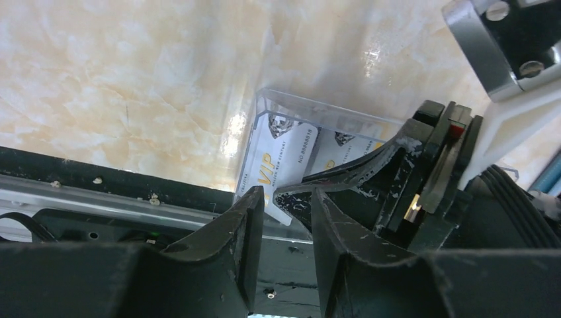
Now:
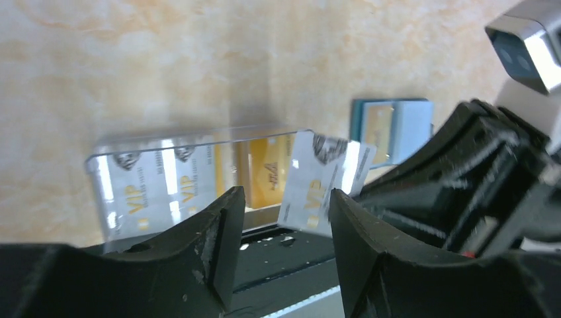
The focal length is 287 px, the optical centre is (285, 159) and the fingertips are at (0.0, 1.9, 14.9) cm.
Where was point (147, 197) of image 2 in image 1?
[276, 177]
